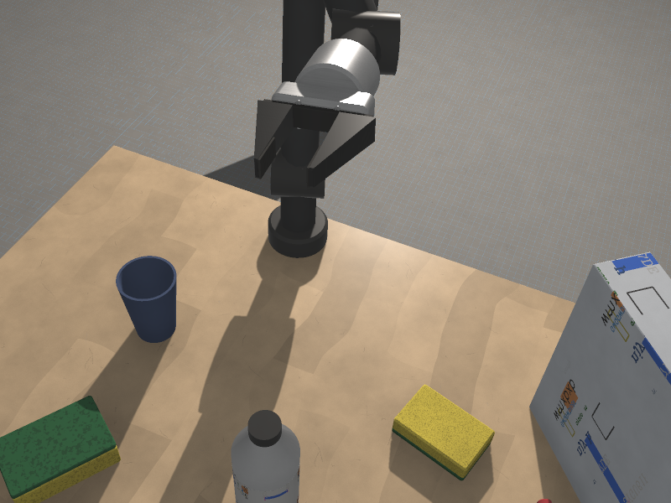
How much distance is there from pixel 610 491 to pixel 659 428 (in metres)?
0.129

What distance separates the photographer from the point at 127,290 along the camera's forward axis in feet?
2.950

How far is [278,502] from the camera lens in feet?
2.396

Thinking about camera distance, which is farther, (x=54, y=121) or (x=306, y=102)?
(x=54, y=121)

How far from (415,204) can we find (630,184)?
2.170 feet

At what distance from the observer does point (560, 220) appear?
7.137 feet

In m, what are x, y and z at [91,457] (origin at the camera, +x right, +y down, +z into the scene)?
(-0.248, 0.210, 0.784)

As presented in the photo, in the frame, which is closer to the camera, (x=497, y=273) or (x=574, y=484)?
(x=574, y=484)

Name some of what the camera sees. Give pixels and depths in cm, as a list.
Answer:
- sponge [443,432]: 83.5 cm

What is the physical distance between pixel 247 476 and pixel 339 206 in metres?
1.511

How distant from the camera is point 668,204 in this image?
2.240m

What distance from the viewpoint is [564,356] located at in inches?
31.12

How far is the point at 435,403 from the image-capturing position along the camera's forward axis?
859mm

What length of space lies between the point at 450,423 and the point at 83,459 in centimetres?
38.8

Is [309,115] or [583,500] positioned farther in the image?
[583,500]

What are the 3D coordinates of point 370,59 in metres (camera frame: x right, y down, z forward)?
(0.031, -0.173, 0.690)

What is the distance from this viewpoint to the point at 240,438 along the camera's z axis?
2.324 ft

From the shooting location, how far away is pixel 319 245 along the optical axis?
1.026 meters
